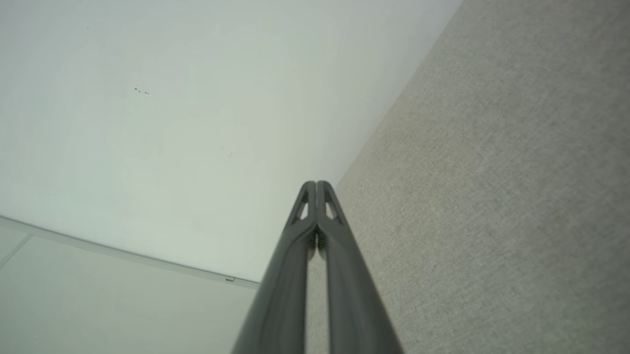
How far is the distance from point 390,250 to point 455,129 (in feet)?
0.447

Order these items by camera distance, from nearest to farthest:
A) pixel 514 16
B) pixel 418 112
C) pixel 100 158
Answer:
1. pixel 514 16
2. pixel 418 112
3. pixel 100 158

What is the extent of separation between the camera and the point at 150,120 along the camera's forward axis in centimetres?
54.2

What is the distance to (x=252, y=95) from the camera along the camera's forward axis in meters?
0.513

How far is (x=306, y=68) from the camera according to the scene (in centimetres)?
48.3

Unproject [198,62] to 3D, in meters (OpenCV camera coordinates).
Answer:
(-0.228, -0.223, 0.473)

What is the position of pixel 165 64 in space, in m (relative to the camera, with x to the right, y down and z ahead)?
(-0.295, -0.220, 0.472)

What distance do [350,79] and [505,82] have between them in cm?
33.9

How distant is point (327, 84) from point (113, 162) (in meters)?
0.567

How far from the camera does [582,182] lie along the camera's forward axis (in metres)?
0.125

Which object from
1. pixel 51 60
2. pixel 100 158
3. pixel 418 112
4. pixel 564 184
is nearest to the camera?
pixel 564 184

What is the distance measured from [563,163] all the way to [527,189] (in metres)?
0.024

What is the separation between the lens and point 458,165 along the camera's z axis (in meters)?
0.207

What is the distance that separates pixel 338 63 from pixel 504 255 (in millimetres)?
434

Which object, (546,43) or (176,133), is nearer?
(546,43)

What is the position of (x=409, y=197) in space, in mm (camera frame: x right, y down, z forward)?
(100, 24, 253)

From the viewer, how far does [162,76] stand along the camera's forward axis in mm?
485

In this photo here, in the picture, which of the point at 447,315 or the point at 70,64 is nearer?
the point at 447,315

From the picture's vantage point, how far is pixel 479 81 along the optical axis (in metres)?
0.220

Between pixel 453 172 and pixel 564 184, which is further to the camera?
pixel 453 172

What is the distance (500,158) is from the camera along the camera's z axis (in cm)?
17.4

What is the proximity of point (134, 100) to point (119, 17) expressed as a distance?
6.28 inches

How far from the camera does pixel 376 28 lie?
1.463 feet
